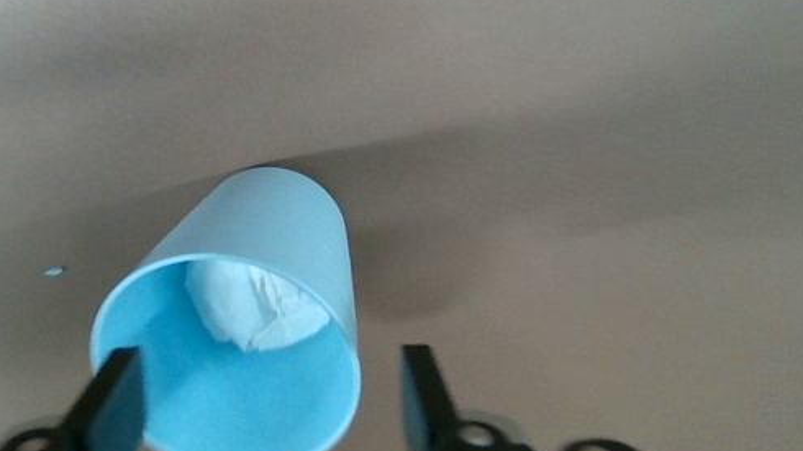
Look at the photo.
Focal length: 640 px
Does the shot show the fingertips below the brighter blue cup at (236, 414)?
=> No
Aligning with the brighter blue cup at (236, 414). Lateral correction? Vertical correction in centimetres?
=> Left 1.2 centimeters, down 2.2 centimeters
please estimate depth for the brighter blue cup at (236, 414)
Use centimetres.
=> 18.3 centimeters
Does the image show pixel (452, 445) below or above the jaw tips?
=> Below
